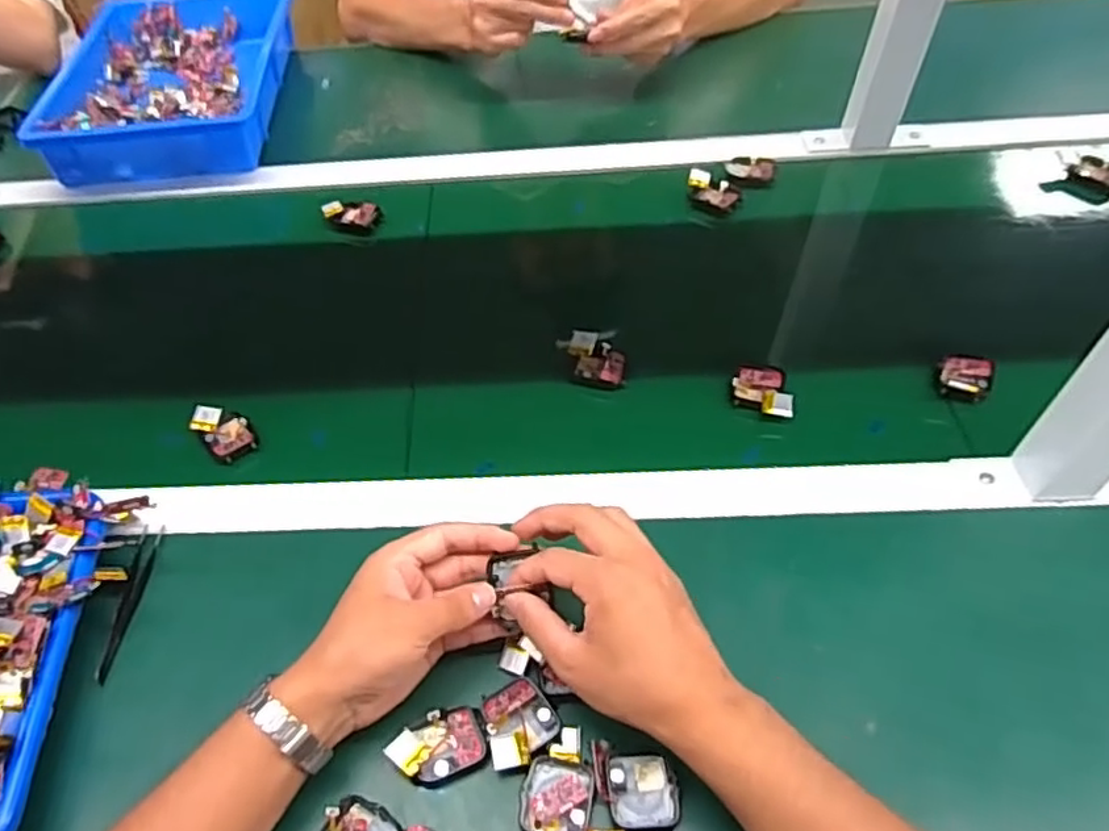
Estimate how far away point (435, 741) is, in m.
0.430
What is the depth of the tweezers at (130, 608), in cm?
51.5
